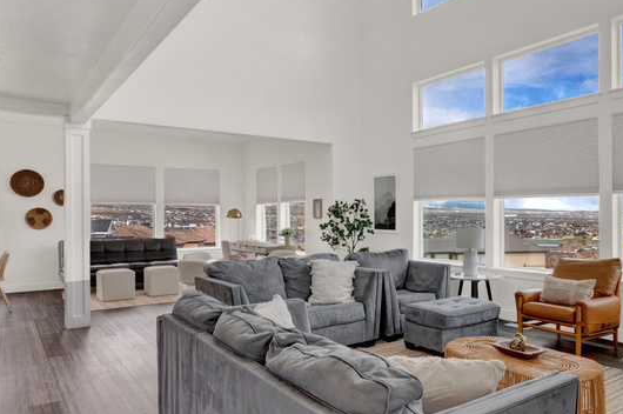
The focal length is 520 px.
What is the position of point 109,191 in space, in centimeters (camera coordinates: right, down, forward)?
(-360, -28, 1023)

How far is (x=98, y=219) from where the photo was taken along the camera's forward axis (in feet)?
33.9

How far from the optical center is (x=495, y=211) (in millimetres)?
6227

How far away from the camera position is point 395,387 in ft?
4.49

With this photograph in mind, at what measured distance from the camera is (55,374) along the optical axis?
4.57 metres

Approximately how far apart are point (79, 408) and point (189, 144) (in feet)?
25.0

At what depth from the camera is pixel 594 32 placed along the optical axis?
5.12 m

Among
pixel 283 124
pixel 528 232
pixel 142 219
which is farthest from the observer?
pixel 142 219

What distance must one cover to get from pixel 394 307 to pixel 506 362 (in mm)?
2126

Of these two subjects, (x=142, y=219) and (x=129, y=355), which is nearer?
(x=129, y=355)

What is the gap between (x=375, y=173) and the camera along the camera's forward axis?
8218mm

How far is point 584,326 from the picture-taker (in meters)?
4.18

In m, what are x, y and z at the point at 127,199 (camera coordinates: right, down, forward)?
(-3.32, -0.13, 10.31)

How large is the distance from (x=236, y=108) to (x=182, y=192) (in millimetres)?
3427

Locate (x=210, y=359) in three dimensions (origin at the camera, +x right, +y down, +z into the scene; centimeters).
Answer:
(-39, 62, 219)

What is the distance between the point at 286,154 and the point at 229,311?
7.49 metres

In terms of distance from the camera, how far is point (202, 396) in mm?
2280

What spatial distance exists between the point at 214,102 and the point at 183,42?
0.88 metres

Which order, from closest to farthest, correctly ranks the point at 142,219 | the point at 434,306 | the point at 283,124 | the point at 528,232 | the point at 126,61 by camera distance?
1. the point at 126,61
2. the point at 434,306
3. the point at 528,232
4. the point at 283,124
5. the point at 142,219

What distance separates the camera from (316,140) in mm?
8384

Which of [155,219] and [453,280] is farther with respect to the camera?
[155,219]

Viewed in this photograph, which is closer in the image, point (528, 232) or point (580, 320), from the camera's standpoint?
point (580, 320)

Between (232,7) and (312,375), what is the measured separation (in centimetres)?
740
